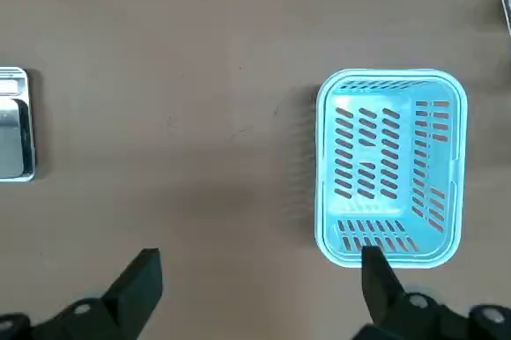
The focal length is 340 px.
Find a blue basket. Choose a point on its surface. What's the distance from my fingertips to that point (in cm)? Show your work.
Where the fingertips would meet: at (264, 249), depth ≈ 15.6 cm
Blue basket: at (390, 129), depth ≈ 60.6 cm
Ahead = object depth − fingertip depth = 60.6 − 15.6 = 45.0 cm
Right of the fingertips ≈ 20.0 cm
Down from the fingertips ≈ -5.6 cm
Distance = √(ahead² + right² + down²) = √(45.0² + 20.0² + (-5.6)²) = 49.6 cm
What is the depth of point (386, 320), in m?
0.09
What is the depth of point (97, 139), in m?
0.62
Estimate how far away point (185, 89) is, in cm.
61.2
